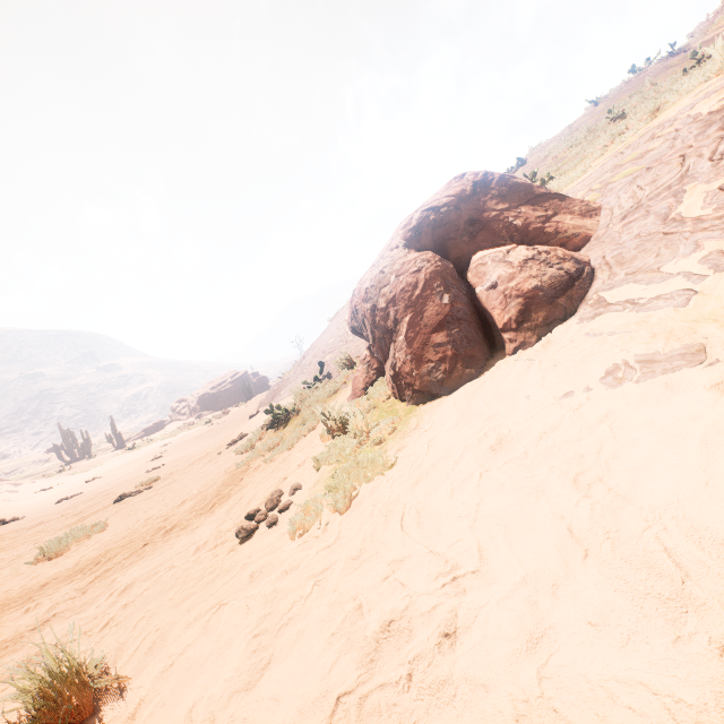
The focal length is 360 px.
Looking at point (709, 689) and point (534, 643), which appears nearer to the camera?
point (709, 689)

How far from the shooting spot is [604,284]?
144 inches

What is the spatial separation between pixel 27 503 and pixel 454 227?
18.2m

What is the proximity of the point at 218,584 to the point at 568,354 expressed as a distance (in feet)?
11.2

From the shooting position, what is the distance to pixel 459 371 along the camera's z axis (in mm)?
3949

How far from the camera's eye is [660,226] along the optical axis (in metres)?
3.68

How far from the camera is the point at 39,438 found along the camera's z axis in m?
69.4

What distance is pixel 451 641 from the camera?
1.47m

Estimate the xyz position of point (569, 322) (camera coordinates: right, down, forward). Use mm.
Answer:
(2046, -385, 3568)

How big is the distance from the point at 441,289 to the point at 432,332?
1.73 ft

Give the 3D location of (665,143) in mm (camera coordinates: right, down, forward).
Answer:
(4025, -2901, 4797)

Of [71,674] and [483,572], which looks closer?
[483,572]

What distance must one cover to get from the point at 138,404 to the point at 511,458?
90.9 m

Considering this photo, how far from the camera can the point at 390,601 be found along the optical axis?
1816 mm

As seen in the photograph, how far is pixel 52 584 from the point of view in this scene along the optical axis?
14.3ft

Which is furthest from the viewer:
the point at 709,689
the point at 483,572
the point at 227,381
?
the point at 227,381

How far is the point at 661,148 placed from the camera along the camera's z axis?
4.79 meters

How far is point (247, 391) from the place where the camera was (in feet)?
132

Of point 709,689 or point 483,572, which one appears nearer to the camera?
point 709,689

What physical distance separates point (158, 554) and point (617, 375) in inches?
189

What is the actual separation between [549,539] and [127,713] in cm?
233

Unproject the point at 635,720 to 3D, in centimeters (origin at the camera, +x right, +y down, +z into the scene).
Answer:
(75, 99, 100)

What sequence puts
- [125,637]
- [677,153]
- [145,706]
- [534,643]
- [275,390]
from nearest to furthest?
1. [534,643]
2. [145,706]
3. [125,637]
4. [677,153]
5. [275,390]
